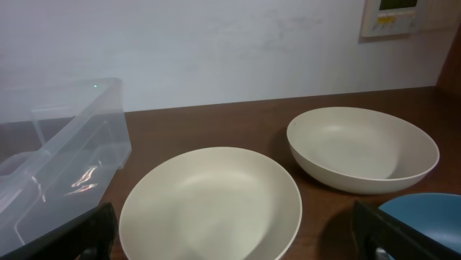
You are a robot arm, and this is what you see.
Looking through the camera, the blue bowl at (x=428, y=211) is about 24.4cm away.
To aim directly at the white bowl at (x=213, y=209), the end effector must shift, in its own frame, down.
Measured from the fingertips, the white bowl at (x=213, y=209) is 22.8cm away.
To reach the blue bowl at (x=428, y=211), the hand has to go right.
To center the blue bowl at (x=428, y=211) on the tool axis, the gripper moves 21.0cm right and 10.9cm down.
